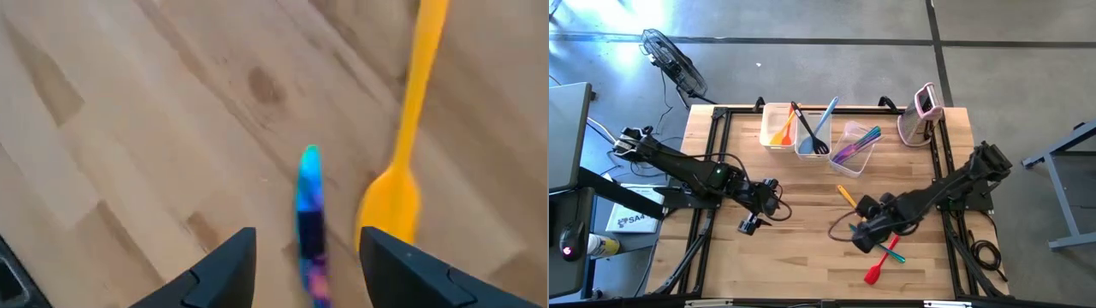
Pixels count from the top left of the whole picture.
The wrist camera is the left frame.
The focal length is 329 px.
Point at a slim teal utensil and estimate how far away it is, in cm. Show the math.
Position in the image: (312, 235)
Opposite edges: (299, 256), (325, 254)
Size in pixels = sqrt((325 - 299)**2 + (256 - 254)**2) = 26 px
True size ~ 1.9 cm
Depth = focal length * true size / size in pixels = 329 * 1.9 / 26 = 24.0 cm
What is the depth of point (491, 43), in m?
0.226
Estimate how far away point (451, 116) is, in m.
0.231
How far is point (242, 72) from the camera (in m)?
0.252
